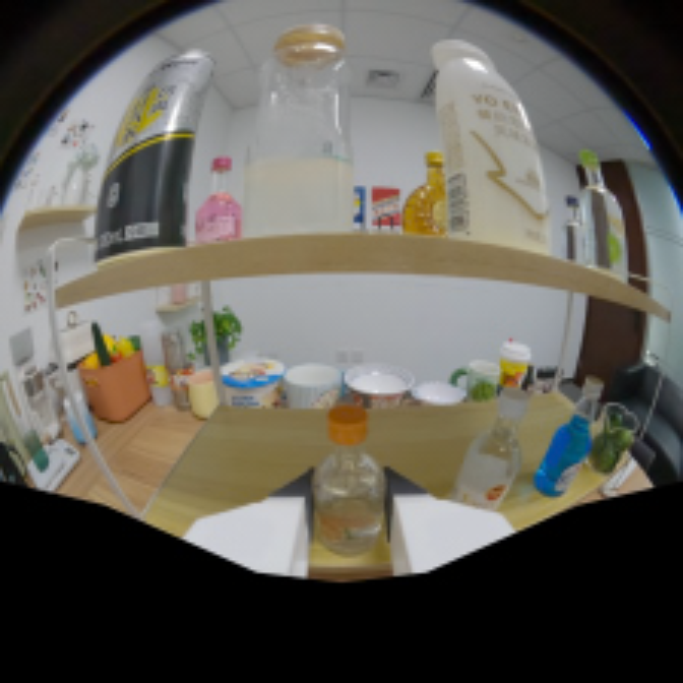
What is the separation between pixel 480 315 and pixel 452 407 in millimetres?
1933

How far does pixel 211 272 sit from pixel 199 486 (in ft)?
0.618

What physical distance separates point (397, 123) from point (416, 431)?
2.233 m

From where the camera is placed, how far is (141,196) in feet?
0.245

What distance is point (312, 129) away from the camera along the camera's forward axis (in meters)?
0.074

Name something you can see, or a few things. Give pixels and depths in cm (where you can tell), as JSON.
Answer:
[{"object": "tall black-and-yellow can", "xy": [153, 153]}, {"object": "lidded glass jar", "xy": [300, 144]}, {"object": "terracotta pot", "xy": [117, 385], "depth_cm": 44.2}, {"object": "small clear bottle", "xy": [349, 489]}, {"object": "white carton", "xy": [489, 144], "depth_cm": 7.1}, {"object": "wooden table", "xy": [251, 443], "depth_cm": 23.5}]

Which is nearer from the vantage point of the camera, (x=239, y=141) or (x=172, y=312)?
(x=172, y=312)

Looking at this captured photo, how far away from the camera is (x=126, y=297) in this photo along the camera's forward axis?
2.808 feet

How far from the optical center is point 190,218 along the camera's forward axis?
4.294 feet

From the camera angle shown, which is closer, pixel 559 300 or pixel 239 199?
pixel 239 199

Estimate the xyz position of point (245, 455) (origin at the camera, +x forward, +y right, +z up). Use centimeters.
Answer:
(21.7, -8.8, -10.3)

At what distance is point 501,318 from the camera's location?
194.2 centimetres

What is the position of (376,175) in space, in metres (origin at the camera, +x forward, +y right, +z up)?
(1.645, 0.253, 1.221)

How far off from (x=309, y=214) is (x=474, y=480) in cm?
15.9

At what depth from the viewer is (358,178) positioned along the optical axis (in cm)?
165.1

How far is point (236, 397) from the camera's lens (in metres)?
0.493

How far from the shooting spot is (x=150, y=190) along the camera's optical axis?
7.7cm

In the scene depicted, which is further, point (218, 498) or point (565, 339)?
point (565, 339)
